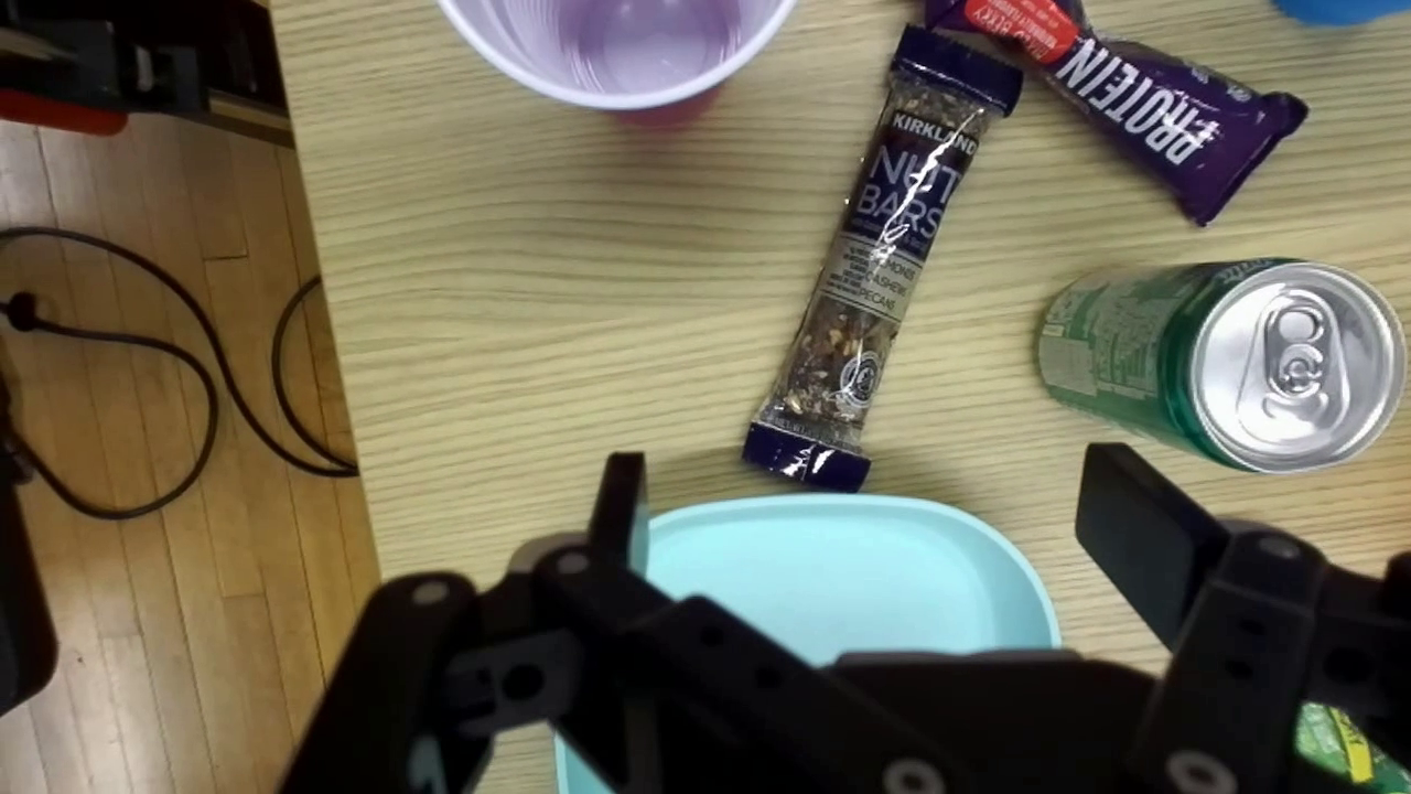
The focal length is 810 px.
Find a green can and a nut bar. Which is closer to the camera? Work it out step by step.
Green can: pixel (1294, 371), depth ≈ 20.4 cm
Nut bar: pixel (870, 242), depth ≈ 28.1 cm
Depths: 20.4 < 28.1
Closer: green can
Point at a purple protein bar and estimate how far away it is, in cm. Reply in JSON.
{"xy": [1145, 109], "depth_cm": 27.7}
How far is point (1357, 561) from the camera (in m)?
0.323
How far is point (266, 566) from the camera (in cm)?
114.8
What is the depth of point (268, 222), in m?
1.064
